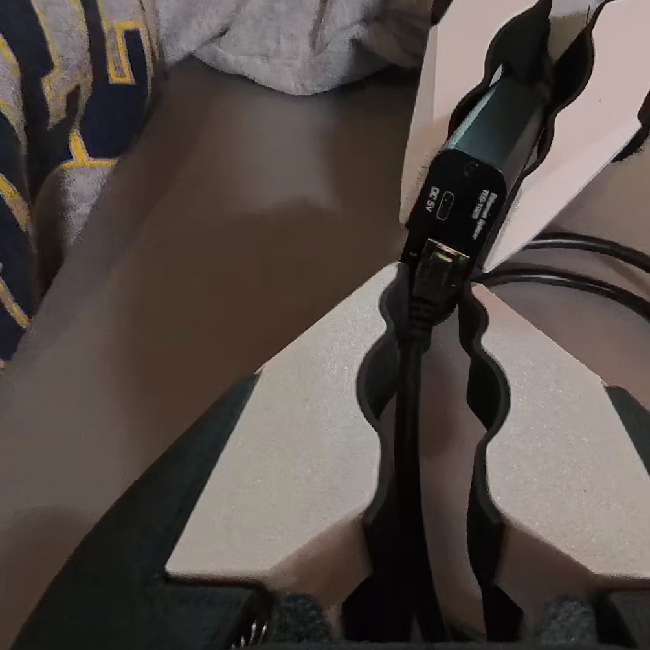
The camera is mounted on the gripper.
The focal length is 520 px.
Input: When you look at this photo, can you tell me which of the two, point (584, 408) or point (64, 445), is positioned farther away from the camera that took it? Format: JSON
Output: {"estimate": "point (64, 445)"}
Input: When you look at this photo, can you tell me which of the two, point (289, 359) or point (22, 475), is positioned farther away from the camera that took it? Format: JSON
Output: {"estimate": "point (22, 475)"}
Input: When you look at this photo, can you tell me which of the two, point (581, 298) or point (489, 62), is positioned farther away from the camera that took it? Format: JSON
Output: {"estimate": "point (581, 298)"}
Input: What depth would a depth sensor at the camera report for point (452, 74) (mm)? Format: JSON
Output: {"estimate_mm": 158}
